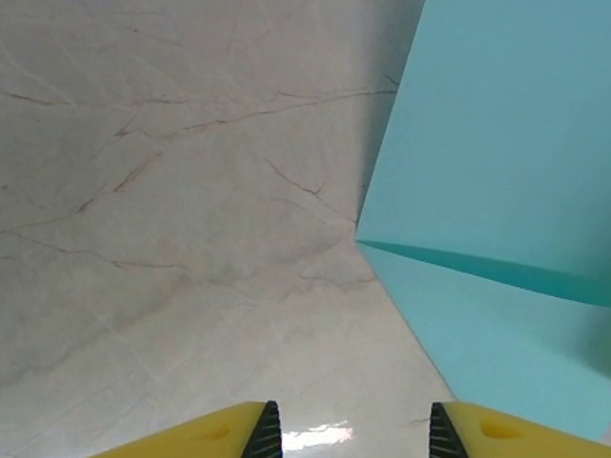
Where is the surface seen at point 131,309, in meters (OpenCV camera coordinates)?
(-0.039, 0.018, 0.132)

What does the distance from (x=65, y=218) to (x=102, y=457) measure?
6.5cm

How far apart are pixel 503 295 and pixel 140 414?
0.350 ft

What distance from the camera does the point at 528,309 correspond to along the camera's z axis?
0.556 ft

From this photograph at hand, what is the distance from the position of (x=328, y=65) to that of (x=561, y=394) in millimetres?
128

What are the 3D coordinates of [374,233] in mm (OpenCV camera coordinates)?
(20, 1, 158)

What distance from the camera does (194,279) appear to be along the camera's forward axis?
5.43 inches

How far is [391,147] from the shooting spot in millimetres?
156

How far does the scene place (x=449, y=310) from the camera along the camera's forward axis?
0.551 feet

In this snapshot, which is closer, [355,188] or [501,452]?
[501,452]

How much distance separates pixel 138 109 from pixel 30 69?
0.87 inches

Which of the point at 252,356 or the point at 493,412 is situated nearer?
the point at 493,412

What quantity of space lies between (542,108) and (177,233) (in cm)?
10.6

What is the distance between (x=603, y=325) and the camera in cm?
17.0

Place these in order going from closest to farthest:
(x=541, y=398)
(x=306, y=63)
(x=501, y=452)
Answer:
(x=501, y=452), (x=306, y=63), (x=541, y=398)

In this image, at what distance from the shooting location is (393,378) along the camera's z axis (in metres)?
0.166

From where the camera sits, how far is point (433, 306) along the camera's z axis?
167 mm

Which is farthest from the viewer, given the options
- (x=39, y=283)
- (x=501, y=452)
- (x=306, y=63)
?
(x=306, y=63)

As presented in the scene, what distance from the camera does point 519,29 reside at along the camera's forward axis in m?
0.150

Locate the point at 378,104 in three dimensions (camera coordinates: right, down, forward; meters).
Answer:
(0.020, -0.035, 0.155)

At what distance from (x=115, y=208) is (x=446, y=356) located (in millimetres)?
105

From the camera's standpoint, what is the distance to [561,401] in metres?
0.179

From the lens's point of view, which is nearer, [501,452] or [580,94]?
[501,452]
